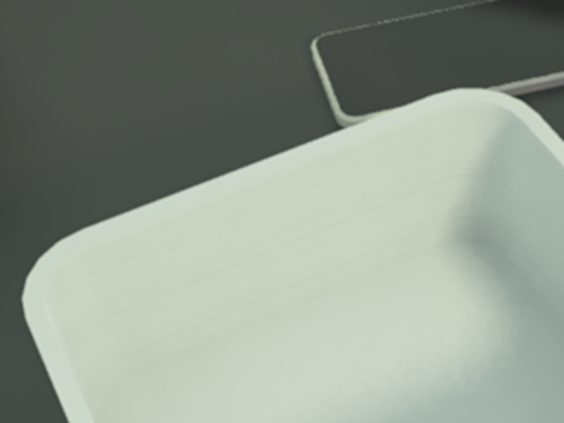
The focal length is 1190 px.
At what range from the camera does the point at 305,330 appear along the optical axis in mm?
505

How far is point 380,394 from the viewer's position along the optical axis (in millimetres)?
479

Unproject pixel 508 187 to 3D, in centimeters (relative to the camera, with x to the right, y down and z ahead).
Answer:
(9.4, -1.0, 49.2)

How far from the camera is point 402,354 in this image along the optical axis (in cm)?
49.2

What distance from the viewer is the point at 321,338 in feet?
1.645

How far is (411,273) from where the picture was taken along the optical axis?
20.49 inches

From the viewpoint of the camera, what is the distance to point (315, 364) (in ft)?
1.615

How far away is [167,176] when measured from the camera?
58.0 cm

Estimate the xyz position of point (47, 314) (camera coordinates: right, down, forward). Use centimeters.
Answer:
(-8.0, 3.6, 41.9)

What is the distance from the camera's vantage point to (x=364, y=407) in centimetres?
47.6

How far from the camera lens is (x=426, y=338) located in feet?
1.627

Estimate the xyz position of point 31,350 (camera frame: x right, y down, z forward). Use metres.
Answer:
(-0.106, 0.059, 0.516)
